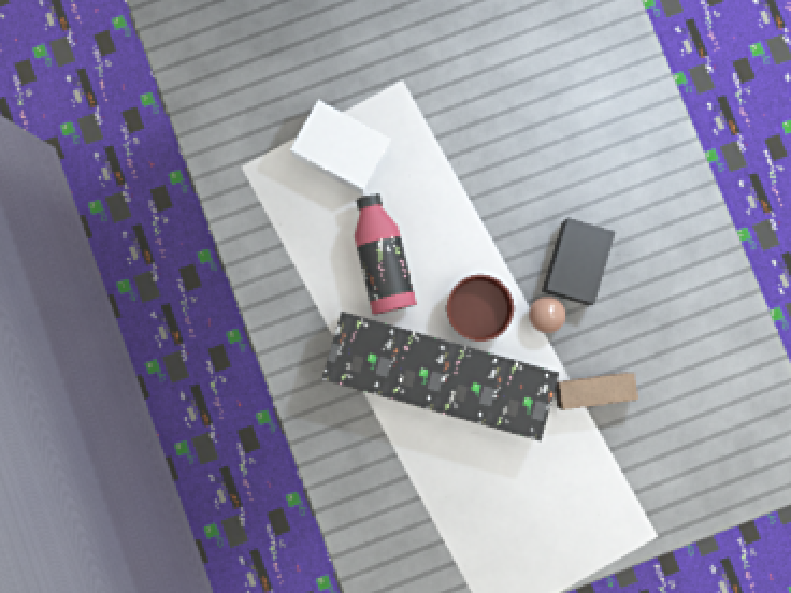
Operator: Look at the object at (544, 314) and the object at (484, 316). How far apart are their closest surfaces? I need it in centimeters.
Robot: 2 cm
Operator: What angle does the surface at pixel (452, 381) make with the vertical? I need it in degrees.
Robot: 90 degrees
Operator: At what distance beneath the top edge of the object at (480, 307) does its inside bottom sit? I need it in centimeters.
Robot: 3 cm
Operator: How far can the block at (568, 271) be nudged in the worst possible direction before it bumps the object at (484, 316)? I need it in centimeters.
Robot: 4 cm
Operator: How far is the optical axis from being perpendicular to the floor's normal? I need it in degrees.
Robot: 87 degrees
